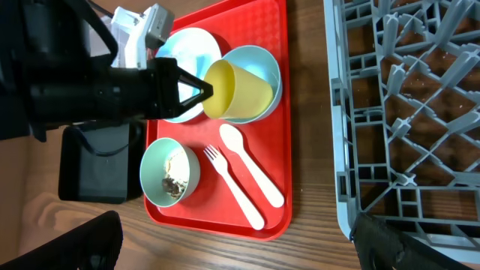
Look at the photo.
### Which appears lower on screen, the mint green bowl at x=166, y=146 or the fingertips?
the fingertips

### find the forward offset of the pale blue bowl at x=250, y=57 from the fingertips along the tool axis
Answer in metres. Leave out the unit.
0.324

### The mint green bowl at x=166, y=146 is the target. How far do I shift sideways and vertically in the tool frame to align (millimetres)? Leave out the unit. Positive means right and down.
-133, 134

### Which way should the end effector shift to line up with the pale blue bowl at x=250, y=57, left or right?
right

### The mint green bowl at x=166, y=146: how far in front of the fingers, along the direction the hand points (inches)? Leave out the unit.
12.7

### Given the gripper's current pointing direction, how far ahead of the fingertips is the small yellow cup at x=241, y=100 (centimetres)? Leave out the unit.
22.6

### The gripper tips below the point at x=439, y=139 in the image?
yes

